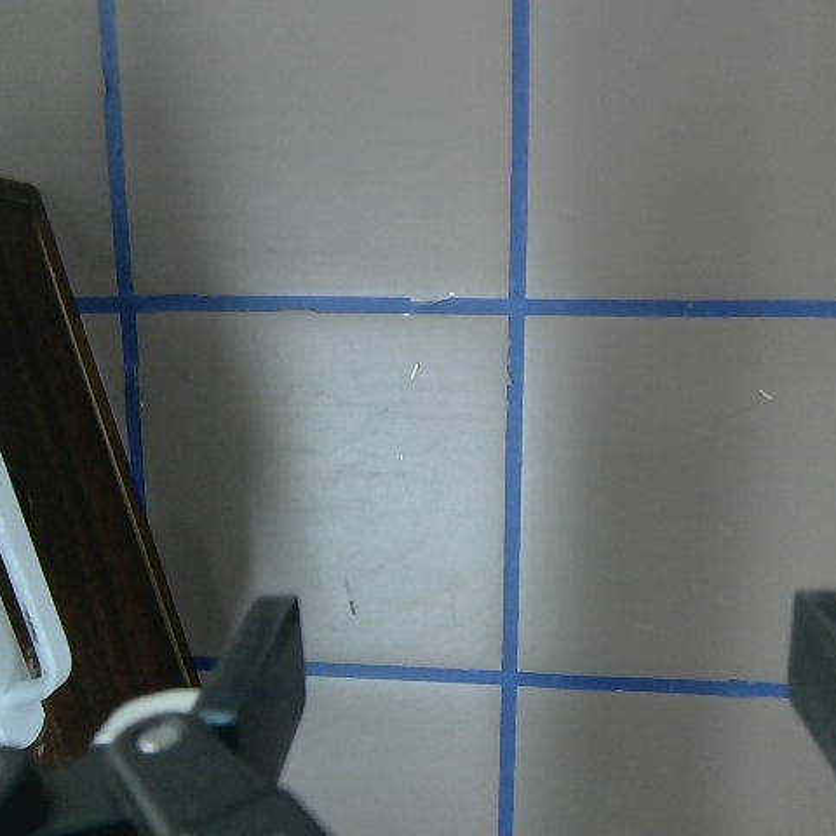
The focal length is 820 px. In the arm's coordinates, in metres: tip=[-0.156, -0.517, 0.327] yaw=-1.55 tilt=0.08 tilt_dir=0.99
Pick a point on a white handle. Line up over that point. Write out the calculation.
White handle: at (13, 695)
Going straight down, the gripper lands at: (554, 391)
Offset right in the picture: about -0.227 m
Offset up in the picture: about -0.104 m
Picture right, in the arm's axes = (cos(yaw), sin(yaw)) = (cos(-1.55), sin(-1.55)) = (0.021, -1.000)
Picture up, in the arm's axes = (-sin(yaw), cos(yaw)) = (1.000, 0.021)
Move = offset right * picture right + offset up * picture up = -0.227 * (0.021, -1.000) + (-0.104) * (1.000, 0.021) = (-0.109, 0.225) m
Goal = tip + move = (-0.156, -0.517) + (-0.109, 0.225) = (-0.265, -0.292) m
Length of the move = sqrt((-0.109)^2 + 0.225^2) = 0.250 m
Lined up before the move (within 0.02 m)? 0.250 >= 0.02, so no
